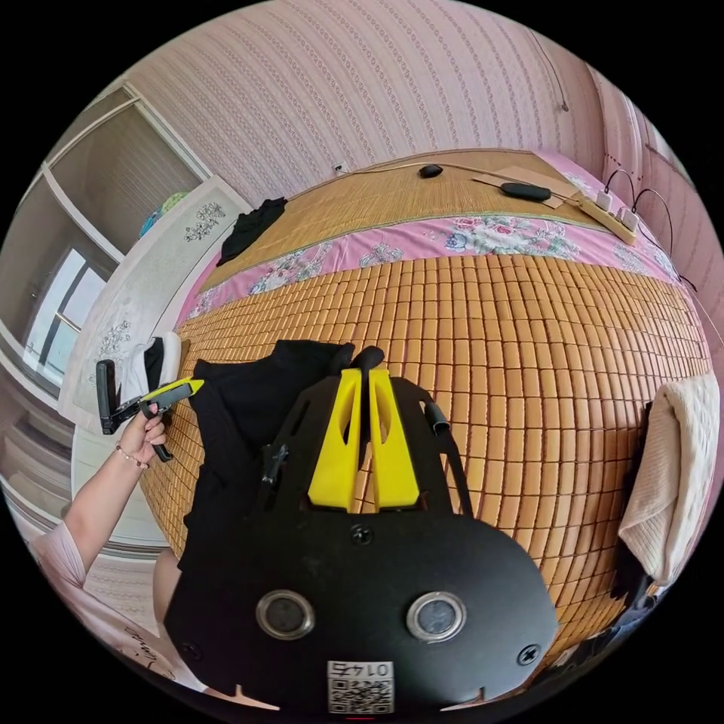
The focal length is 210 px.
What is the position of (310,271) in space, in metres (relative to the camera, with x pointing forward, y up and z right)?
(0.512, 0.251, -0.129)

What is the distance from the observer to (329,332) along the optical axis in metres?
0.382

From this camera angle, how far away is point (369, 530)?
45mm

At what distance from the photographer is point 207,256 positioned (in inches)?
41.14

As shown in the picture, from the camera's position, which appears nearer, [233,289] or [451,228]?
[451,228]

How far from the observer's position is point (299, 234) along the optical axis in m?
0.682

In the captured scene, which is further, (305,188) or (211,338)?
(305,188)

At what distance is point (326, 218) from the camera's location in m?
0.659

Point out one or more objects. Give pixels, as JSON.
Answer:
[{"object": "white knit garment", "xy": [671, 467]}]

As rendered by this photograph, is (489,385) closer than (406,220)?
Yes

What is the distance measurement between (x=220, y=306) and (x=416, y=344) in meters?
0.756

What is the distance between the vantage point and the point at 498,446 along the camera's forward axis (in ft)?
0.672

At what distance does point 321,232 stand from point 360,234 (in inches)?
7.48

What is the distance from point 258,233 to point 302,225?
404 millimetres

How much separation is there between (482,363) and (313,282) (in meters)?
0.407

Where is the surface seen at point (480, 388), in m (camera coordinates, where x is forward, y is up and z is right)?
(0.242, -0.025, 0.151)

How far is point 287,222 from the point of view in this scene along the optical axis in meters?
0.830

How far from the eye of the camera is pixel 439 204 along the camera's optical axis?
45.2 cm
